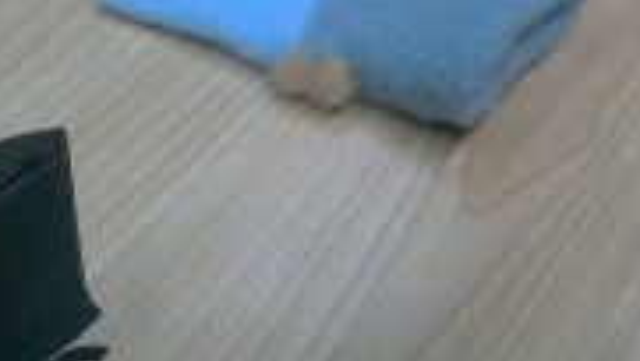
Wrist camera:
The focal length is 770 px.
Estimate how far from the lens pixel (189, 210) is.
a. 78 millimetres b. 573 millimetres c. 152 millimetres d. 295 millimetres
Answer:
c
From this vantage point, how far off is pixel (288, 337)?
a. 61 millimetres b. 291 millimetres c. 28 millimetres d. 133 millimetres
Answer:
d
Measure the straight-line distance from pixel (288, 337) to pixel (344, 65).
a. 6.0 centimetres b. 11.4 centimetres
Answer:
a
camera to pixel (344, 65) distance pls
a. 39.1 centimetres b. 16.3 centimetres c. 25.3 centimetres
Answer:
b
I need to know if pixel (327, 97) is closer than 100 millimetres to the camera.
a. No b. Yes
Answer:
a
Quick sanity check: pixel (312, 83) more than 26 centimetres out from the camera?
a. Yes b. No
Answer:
b
